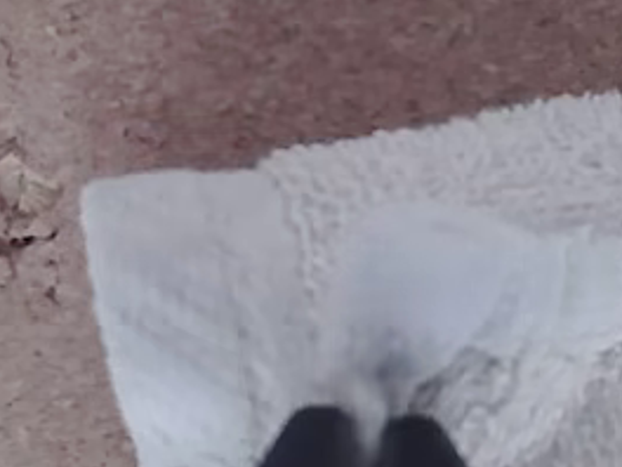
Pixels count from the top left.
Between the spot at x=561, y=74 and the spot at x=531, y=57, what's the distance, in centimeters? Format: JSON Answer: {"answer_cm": 0.4}
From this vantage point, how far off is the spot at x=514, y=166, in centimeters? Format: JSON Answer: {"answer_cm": 13.3}
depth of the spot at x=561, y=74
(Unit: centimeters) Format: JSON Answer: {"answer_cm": 14.6}
